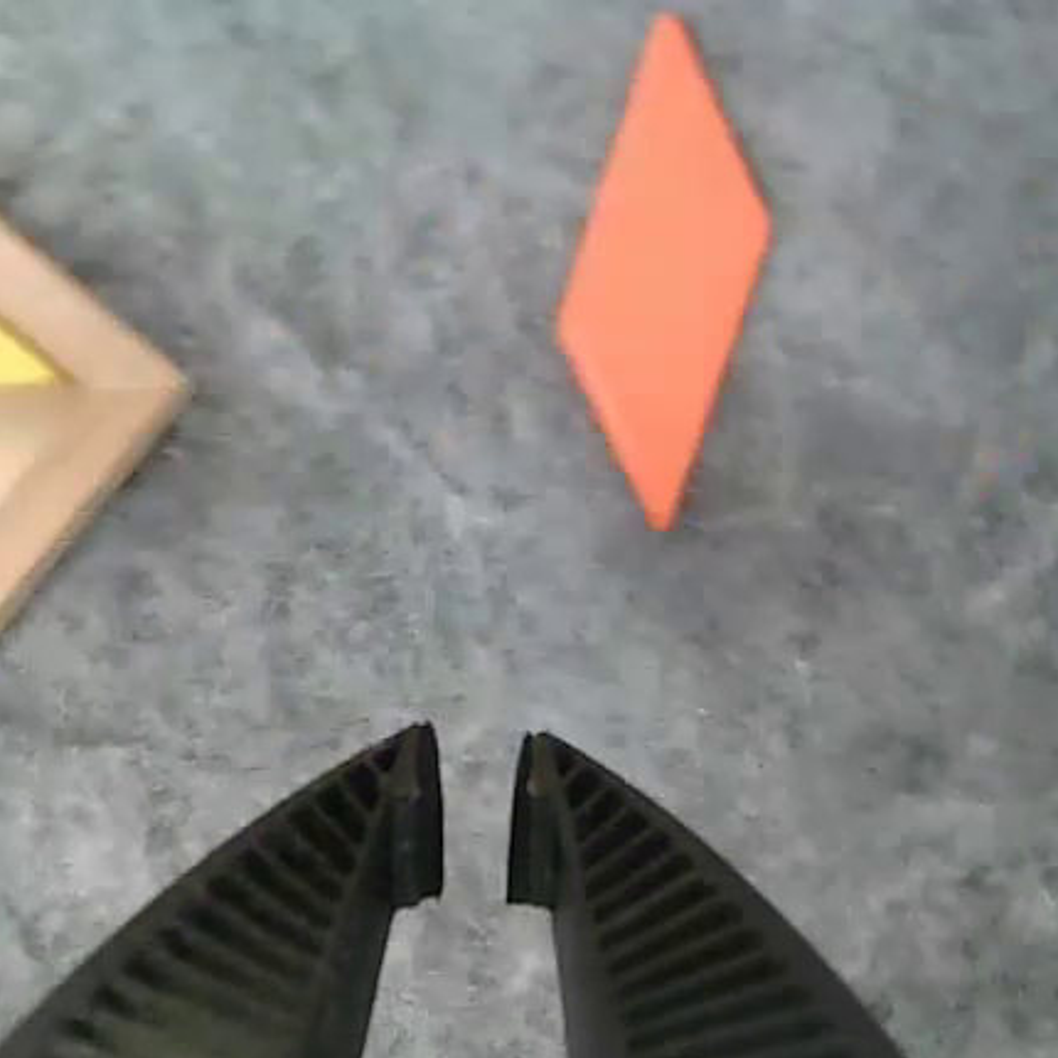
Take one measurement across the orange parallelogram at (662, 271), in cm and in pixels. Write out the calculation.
Actual span ≈ 2.8 cm
Opposite edges: (579, 244), (752, 301)
Apparent span = sqrt((752 - 579)^2 + (301 - 244)^2) = 182 px
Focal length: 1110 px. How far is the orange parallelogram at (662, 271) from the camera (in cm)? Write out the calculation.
Distance = focal length * actual span / apparent span = 1110 * 2.8 / 182 = 17.1 cm
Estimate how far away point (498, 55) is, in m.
0.17
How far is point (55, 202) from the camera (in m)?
0.17
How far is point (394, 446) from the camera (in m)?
0.17
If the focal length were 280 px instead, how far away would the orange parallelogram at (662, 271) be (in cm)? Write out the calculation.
Distance = focal length * actual span / apparent span = 280 * 2.8 / 182 = 4.3 cm
